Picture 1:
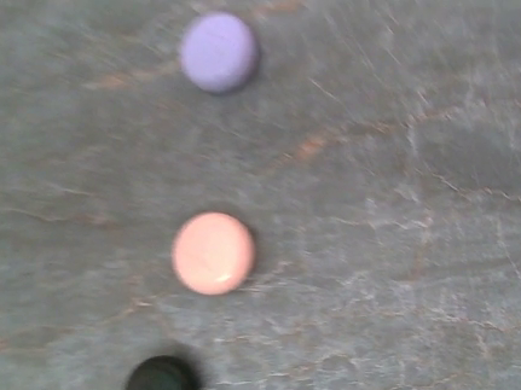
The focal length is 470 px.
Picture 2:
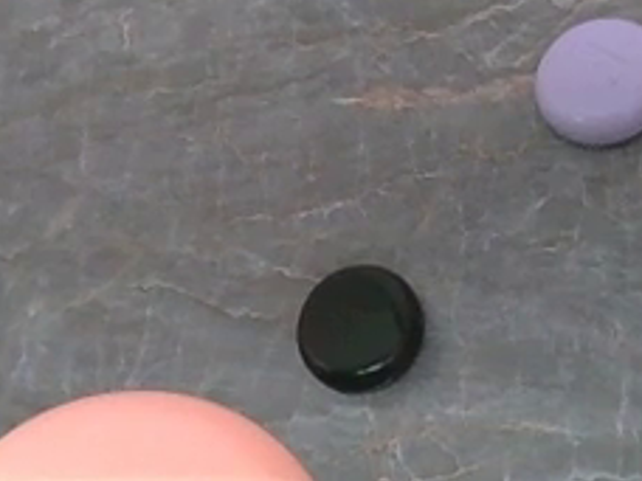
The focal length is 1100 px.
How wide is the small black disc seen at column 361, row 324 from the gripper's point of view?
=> 0.048 meters.
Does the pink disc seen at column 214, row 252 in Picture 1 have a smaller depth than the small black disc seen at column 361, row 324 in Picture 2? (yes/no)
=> Yes.
